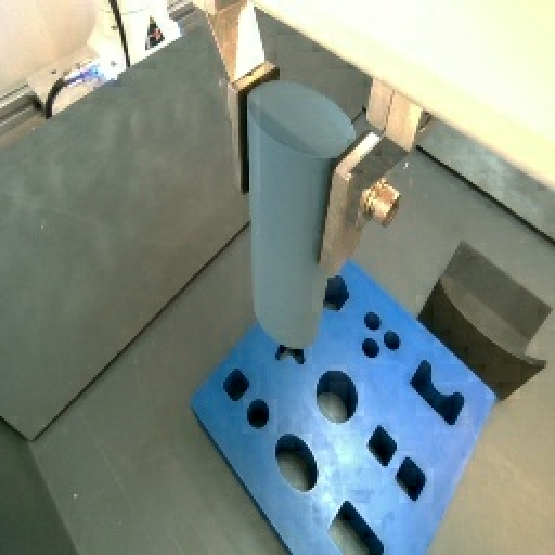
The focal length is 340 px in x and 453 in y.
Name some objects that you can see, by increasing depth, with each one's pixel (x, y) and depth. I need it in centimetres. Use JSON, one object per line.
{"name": "blue board with holes", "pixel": [360, 441], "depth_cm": 33.6}
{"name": "dark gray curved block", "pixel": [475, 308], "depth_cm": 40.0}

